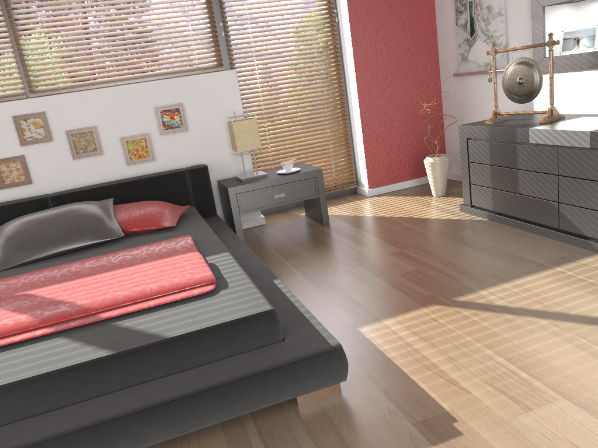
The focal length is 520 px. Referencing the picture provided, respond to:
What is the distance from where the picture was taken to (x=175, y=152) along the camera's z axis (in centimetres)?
380

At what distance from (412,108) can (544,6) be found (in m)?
1.37

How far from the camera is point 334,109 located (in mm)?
4427

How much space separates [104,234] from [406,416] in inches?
80.9

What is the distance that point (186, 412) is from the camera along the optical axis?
5.21 ft

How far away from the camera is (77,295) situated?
208cm

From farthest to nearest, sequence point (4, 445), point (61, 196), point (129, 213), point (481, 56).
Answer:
point (481, 56) > point (61, 196) > point (129, 213) > point (4, 445)

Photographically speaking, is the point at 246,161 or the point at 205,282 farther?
the point at 246,161

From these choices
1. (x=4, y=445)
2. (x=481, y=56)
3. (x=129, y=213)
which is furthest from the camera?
(x=481, y=56)

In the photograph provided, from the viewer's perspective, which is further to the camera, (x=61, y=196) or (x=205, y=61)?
(x=205, y=61)

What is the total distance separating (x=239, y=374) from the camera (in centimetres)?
165

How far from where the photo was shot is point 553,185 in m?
2.81

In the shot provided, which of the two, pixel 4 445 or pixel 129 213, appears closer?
pixel 4 445

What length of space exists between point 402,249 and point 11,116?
2.67 metres

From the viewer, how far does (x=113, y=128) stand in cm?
363

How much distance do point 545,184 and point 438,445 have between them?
6.23 ft

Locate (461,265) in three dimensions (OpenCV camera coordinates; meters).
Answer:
(0.85, 0.22, 2.71)

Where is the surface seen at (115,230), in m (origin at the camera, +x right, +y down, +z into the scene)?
(-1.07, 0.04, 3.02)

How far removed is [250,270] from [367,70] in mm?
2404

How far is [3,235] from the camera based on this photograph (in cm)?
289

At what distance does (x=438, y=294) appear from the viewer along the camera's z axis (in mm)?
2419

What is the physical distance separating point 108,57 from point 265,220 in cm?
170

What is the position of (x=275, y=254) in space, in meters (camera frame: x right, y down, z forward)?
(-0.15, 0.20, 3.36)
